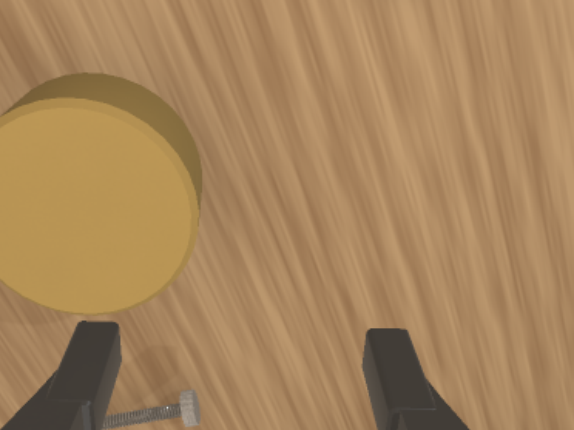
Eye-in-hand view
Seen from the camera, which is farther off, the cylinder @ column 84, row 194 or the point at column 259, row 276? The point at column 259, row 276
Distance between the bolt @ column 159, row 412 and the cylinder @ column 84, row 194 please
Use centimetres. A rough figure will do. Around 7 cm
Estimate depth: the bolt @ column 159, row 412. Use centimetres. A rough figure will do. Around 17 cm
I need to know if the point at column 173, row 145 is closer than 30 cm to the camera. Yes
